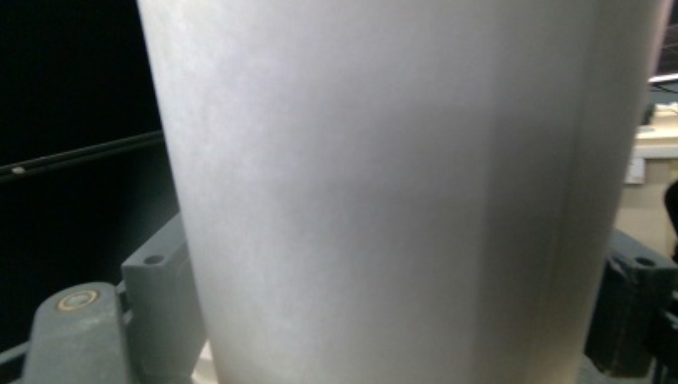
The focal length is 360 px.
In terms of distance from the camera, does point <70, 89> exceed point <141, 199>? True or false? False.
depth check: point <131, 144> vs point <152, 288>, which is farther Point <131, 144>.
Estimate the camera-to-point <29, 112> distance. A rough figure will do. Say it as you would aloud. Ninety-eight centimetres.
